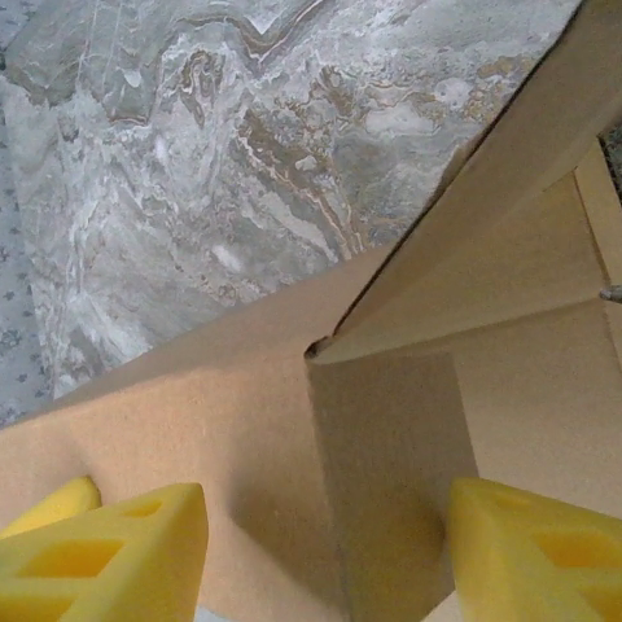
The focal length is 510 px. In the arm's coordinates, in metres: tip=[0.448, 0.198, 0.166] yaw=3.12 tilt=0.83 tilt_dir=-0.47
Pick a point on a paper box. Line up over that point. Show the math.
Paper box: at (476, 357)
Going straight down, the gripper lands at: (326, 503)
Offset right in the picture ≈ -0.047 m (measured parallel to the ground, though from here the point appears right of the landing spot)
Offset up in the picture ≈ -0.003 m
Picture right, in the arm's axes = (cos(yaw), sin(yaw)) = (cos(3.12), sin(3.12)) = (-1.000, 0.022)
Picture up, in the arm's axes = (-sin(yaw), cos(yaw)) = (-0.022, -1.000)
Move = offset right * picture right + offset up * picture up = -0.047 * (-1.000, 0.022) + (-0.003) * (-0.022, -1.000) = (0.047, 0.002) m
New position = tip + move = (0.448, 0.198) + (0.047, 0.002) = (0.495, 0.200) m
Distance to move = sqrt(0.047^2 + 0.002^2) = 0.047 m
Lined up to begin with (within 0.02 m)? 0.047 >= 0.02, so no
